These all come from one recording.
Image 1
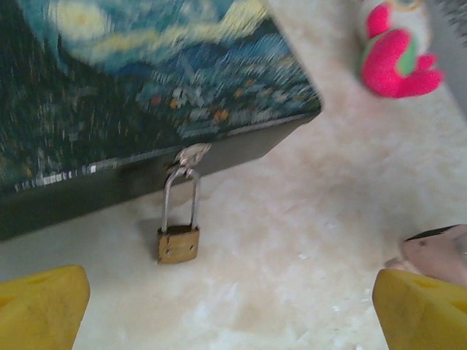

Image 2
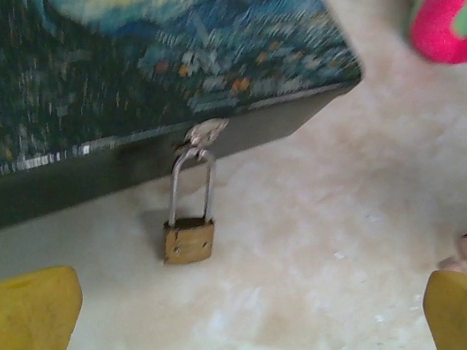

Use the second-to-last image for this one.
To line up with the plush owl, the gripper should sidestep right.
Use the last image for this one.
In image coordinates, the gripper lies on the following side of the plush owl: left.
